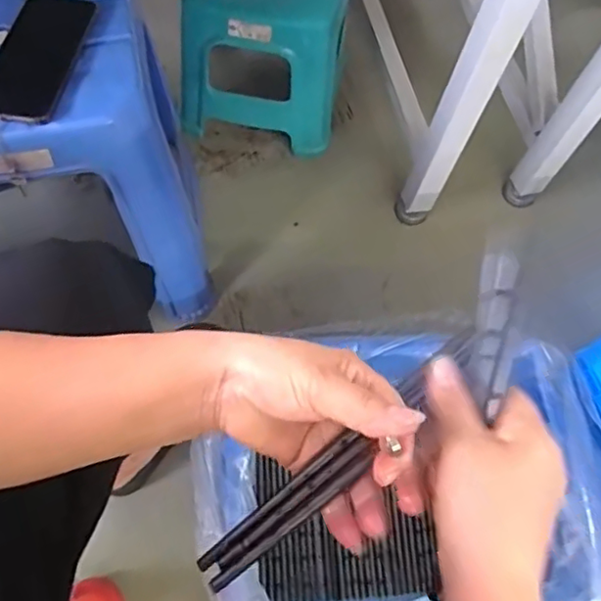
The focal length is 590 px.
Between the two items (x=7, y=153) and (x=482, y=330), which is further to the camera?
(x=7, y=153)

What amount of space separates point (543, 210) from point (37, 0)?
0.989 m

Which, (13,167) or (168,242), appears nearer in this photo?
(13,167)

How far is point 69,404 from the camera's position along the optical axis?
0.341 metres

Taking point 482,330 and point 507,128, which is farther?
point 507,128

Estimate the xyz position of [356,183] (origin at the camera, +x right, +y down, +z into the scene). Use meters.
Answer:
(0.093, -0.201, 0.998)

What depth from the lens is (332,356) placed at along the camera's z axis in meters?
0.372

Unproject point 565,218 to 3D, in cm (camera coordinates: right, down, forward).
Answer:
(51.5, -16.6, 119.0)

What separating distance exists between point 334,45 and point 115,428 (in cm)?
73.5

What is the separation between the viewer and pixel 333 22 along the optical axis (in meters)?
0.860

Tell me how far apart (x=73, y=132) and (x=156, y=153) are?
0.095m

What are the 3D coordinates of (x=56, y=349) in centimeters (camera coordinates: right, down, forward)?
(-14.7, 2.8, 35.5)

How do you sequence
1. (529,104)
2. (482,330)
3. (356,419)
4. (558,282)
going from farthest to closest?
(558,282)
(529,104)
(482,330)
(356,419)

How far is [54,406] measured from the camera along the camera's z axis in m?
0.338

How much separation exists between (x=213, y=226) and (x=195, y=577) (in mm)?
503

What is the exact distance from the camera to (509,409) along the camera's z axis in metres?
0.357

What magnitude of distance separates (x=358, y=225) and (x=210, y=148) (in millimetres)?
312

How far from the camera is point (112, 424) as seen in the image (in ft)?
1.159

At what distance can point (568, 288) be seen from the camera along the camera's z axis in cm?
122.2

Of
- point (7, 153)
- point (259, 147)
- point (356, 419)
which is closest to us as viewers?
point (356, 419)

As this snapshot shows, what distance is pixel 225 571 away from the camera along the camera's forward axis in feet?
1.217

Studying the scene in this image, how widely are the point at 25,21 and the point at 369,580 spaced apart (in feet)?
2.436

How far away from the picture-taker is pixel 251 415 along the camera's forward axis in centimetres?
36.4
